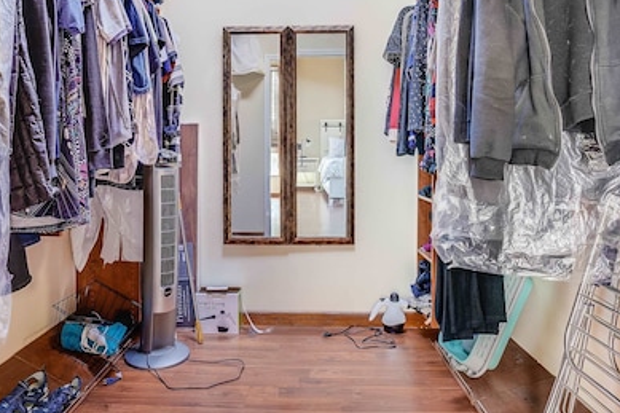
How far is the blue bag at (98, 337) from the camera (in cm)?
203.7
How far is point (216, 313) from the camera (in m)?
2.412
